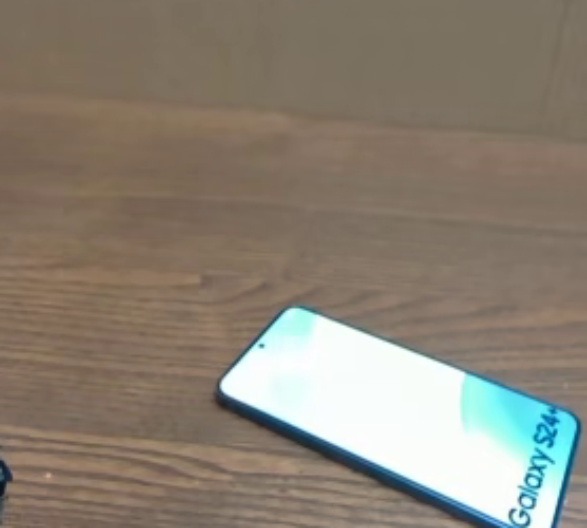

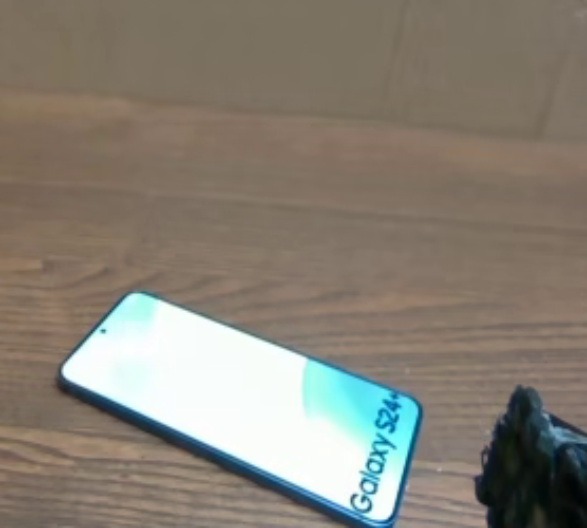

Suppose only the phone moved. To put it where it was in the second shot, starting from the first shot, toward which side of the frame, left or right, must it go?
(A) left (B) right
(A)
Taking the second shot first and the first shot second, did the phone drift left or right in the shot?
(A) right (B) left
(A)
